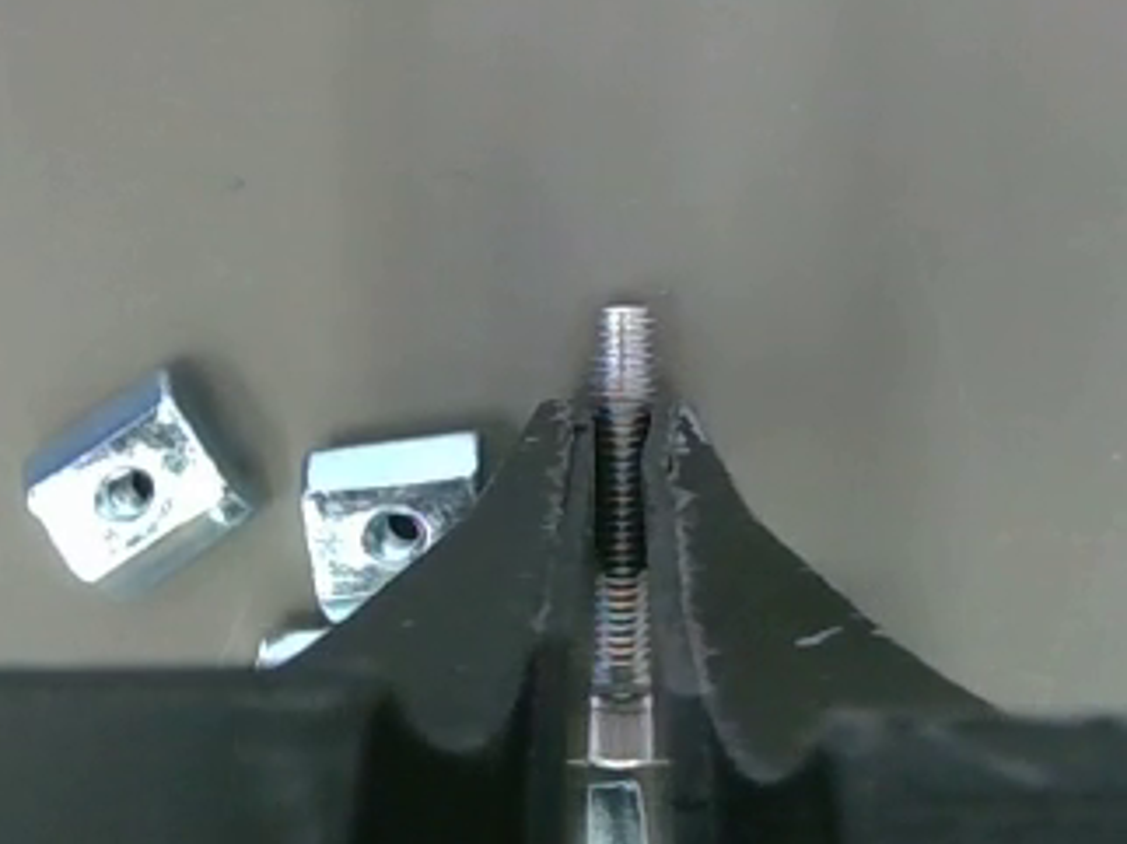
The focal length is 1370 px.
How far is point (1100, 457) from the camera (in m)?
0.151
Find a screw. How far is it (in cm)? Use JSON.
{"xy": [621, 337], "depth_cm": 14.9}
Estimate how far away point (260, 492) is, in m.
0.153
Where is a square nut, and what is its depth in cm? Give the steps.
Position in the image: (131, 488)
Edges: (57, 545), (215, 435)
Size in pixels = sqrt((215 - 57)**2 + (545 - 435)**2) = 193 px
Real size ~ 2.1 cm
Depth = focal length * real size / size in pixels = 1370 * 2.1 / 193 = 14.9 cm
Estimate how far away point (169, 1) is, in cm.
15.1
